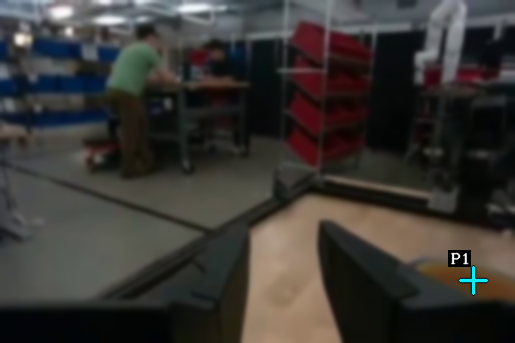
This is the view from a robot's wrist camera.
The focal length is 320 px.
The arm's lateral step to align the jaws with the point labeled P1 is 23.3 cm to the right.
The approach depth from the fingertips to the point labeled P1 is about 20.3 cm.
